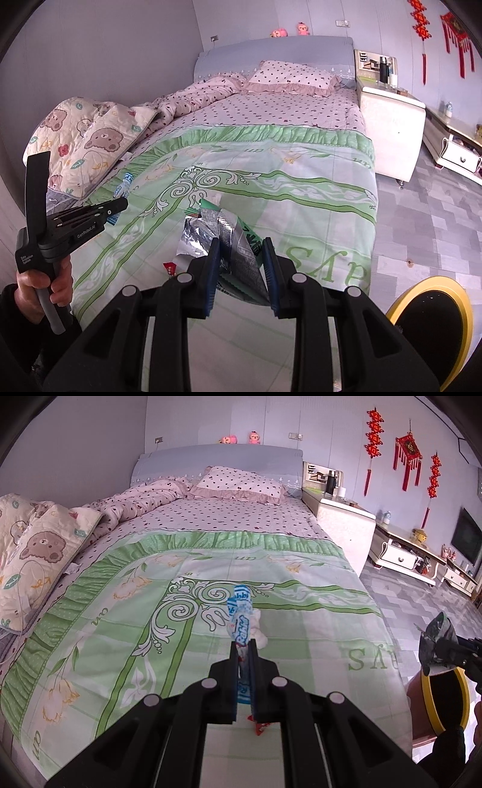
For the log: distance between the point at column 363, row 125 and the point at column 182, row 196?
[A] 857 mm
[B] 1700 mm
[A] 857 mm
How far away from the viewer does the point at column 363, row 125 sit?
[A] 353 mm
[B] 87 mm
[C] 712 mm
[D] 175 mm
[C] 712 mm
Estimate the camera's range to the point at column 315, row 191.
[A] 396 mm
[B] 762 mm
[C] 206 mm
[A] 396 mm
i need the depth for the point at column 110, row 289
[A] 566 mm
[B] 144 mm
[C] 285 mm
[C] 285 mm
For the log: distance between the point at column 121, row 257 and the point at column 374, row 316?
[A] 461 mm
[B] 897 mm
[A] 461 mm
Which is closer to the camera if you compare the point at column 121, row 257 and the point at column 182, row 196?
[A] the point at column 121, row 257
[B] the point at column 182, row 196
[A] the point at column 121, row 257
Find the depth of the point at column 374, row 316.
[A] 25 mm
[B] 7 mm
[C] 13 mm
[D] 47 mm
[D] 47 mm
